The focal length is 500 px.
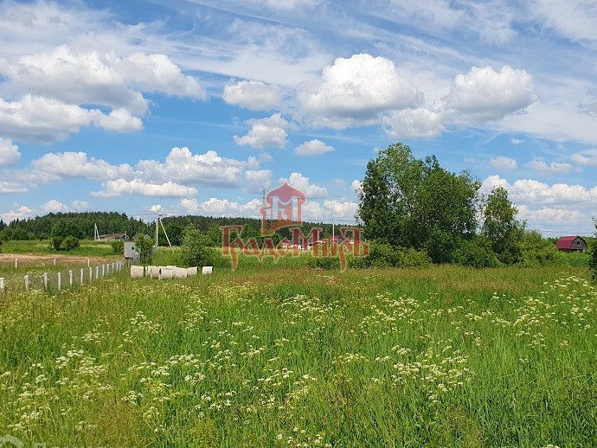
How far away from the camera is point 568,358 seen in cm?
683

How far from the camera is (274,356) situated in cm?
774

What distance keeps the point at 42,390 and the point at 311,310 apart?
5950 millimetres

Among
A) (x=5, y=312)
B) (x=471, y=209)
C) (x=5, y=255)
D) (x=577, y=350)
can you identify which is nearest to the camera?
(x=577, y=350)

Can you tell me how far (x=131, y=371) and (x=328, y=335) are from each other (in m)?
3.72

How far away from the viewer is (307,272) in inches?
935

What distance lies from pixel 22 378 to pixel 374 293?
10460mm

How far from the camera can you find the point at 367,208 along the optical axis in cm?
4449

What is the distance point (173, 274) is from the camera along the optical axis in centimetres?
2887

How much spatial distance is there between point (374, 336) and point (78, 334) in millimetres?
5653

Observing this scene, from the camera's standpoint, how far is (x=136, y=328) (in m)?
9.98

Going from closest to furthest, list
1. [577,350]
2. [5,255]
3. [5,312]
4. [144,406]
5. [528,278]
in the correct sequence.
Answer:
[144,406], [577,350], [5,312], [528,278], [5,255]

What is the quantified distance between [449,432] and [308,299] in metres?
8.21

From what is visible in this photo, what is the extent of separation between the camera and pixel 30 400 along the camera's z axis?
561 centimetres

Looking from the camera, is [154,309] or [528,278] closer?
[154,309]

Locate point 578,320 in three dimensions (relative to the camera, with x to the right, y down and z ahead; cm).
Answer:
(549, 189, 968)

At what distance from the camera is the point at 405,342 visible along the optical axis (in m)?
8.33

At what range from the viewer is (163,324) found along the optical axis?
10031mm

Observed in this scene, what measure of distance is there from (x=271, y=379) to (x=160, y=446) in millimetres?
2094

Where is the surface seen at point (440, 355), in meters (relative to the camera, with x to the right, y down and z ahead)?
(2.11, 1.95, 7.36)

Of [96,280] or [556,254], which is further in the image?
[556,254]

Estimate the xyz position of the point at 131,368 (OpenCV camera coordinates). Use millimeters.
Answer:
(-2215, 1931, 6660)

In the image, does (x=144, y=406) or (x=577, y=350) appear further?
(x=577, y=350)
